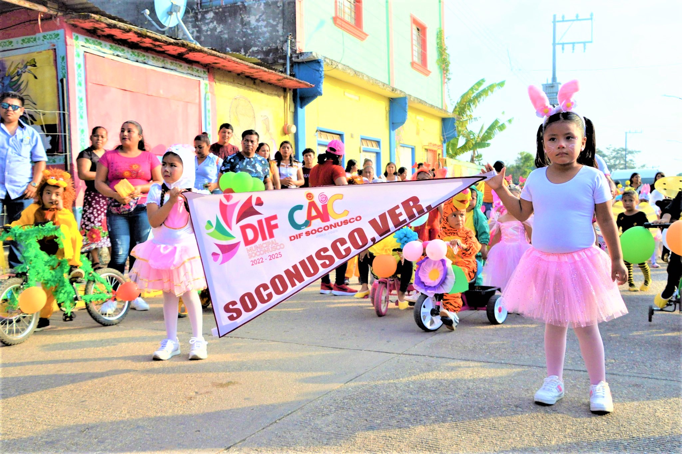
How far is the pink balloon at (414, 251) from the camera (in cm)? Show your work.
Edges: (413, 240), (413, 261)
Real size ≈ 19.2 cm
Size in the image = 261 − 240 = 21 px
Focal length ≈ 560 px
Depth = focal length × real size / size in the image = 560 × 19.2 / 21 = 512.0 cm
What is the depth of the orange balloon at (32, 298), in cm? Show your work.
Edges: (18, 299), (46, 299)
Real size ≈ 25.0 cm
Size in the image = 46 − 18 = 28 px
Depth = focal length × real size / size in the image = 560 × 25.0 / 28 = 500.0 cm
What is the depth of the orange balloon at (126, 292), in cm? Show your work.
Edges: (116, 291), (140, 291)
Real size ≈ 21.9 cm
Size in the image = 140 − 116 = 24 px
Depth = focal length × real size / size in the image = 560 × 21.9 / 24 = 511.0 cm
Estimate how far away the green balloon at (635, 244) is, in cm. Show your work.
Edges: (637, 225), (637, 263)
Real size ≈ 32.8 cm
Size in the image = 263 − 225 = 38 px
Depth = focal length × real size / size in the image = 560 × 32.8 / 38 = 483.4 cm
